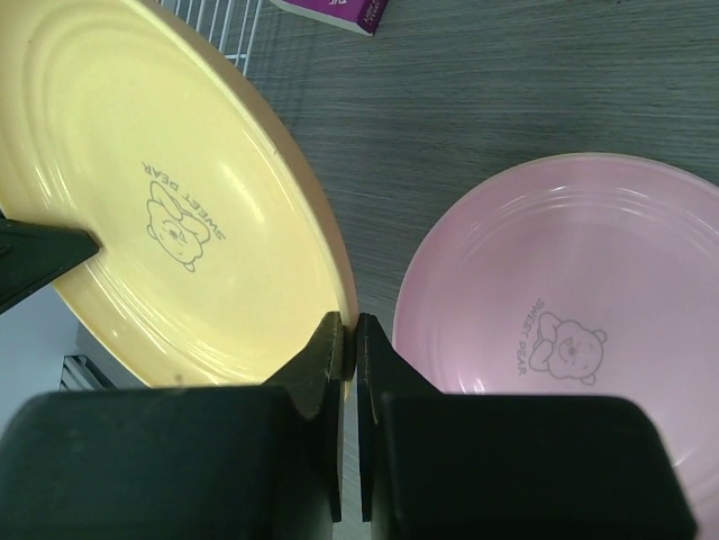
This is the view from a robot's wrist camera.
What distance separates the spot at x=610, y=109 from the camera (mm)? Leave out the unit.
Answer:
238
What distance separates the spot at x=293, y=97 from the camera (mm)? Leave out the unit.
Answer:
402
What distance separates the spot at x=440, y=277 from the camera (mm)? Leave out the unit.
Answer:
274
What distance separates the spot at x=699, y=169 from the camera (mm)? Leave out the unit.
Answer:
213
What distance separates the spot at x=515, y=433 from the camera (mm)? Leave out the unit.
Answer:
33
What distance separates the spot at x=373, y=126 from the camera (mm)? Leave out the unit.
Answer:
343
